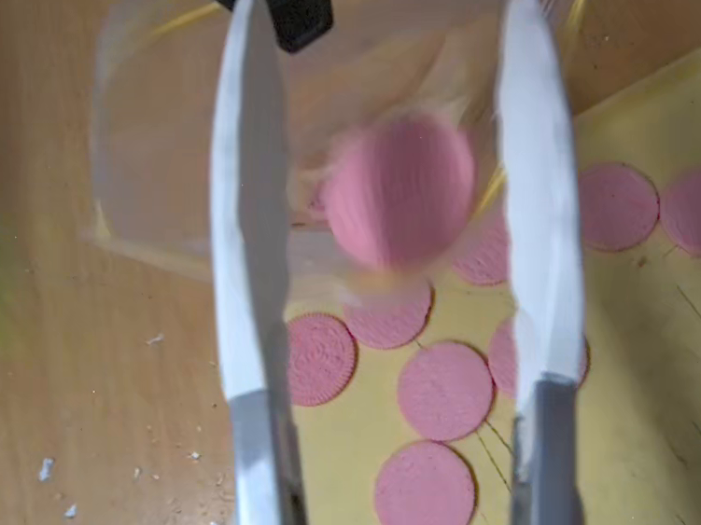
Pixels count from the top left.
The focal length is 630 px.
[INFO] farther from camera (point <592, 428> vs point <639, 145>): Point <639, 145>.
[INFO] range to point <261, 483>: 82 millimetres.
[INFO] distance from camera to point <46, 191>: 381 millimetres.
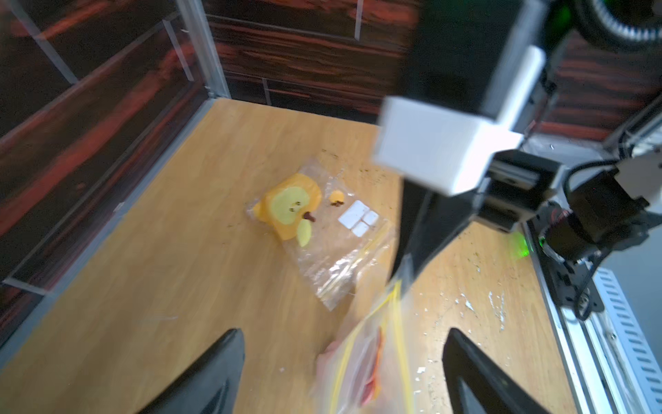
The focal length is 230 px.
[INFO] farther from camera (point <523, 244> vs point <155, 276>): Point <523, 244>.
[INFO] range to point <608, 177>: 307 millimetres.
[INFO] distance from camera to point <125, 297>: 322 millimetres.
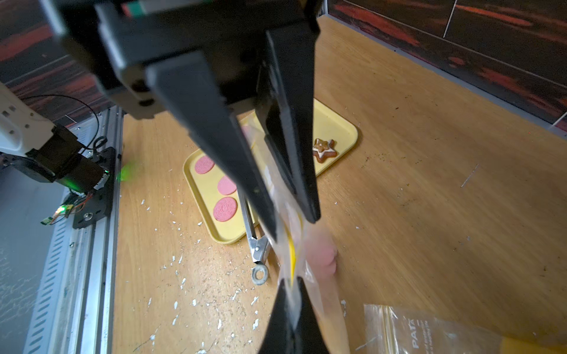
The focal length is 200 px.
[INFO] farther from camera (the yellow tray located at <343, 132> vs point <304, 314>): The yellow tray located at <343, 132>.
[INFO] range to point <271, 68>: 86 millimetres.
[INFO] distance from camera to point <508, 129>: 312 millimetres.
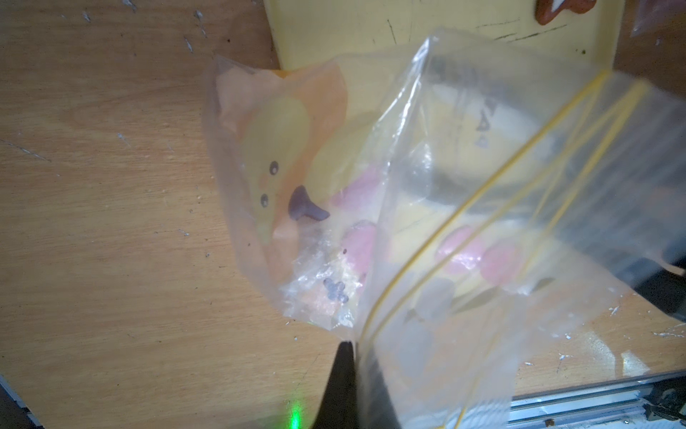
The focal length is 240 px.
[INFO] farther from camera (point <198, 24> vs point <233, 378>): Point <233, 378>.
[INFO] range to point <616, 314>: 292 millimetres.
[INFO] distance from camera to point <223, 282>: 207 millimetres.
